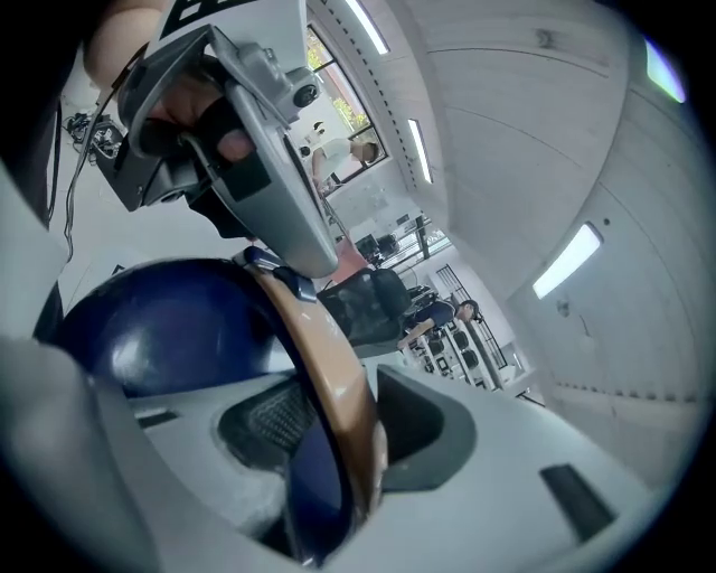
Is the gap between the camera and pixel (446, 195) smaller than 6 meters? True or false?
true
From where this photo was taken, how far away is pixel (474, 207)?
~2.19 meters
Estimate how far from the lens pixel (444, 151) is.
~1.90 meters
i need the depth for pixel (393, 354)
~2.10 meters
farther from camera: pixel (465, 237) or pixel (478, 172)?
pixel (465, 237)
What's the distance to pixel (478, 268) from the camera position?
~2.88 meters
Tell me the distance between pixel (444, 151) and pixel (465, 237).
~1.78 meters
